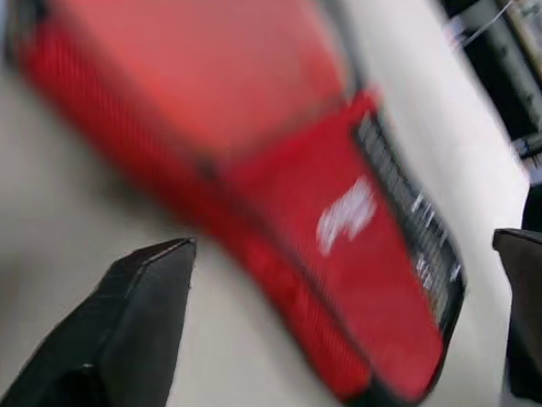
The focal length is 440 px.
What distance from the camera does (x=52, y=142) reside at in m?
0.119

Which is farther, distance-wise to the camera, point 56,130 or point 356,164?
point 356,164

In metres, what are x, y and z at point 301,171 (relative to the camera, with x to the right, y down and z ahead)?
(0.012, -0.012, 0.158)

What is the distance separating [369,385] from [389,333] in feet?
0.076

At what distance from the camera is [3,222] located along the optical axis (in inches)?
4.09

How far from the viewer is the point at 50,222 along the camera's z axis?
111 millimetres

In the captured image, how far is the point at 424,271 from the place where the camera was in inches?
7.94

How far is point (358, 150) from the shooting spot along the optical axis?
0.193 meters

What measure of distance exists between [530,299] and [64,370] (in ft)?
0.279

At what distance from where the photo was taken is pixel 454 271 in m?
0.225

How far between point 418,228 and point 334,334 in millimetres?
91

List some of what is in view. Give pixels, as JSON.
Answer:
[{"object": "case", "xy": [278, 100]}]

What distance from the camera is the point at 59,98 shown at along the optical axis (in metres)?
0.119

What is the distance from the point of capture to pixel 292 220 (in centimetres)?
14.6

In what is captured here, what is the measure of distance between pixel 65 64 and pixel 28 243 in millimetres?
47

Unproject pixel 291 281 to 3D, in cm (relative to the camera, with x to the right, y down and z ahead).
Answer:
(0.7, 2.5, 14.0)

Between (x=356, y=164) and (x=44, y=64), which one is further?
(x=356, y=164)
